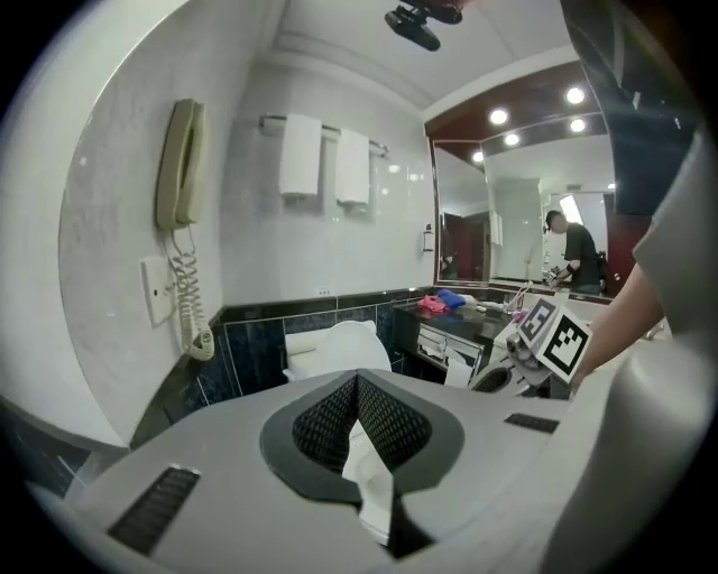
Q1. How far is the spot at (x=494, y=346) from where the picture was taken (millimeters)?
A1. ~483 mm

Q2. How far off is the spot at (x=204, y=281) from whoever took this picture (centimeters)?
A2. ~37.0 cm

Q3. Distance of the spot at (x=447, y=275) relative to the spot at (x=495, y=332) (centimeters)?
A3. ~58.9 cm

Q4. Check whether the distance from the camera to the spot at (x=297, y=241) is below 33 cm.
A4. No

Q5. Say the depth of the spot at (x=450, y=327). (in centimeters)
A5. ~64.0 cm

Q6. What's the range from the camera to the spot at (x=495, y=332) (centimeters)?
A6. ~54.0 cm

